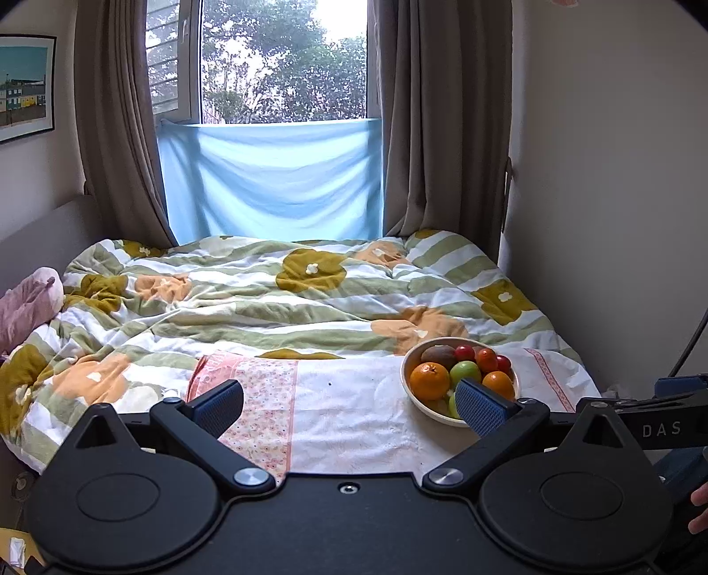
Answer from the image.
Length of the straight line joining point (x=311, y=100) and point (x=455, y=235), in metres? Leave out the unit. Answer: 0.96
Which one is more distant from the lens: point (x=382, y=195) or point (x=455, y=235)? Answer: point (x=382, y=195)
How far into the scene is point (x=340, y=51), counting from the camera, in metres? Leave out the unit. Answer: 1.27
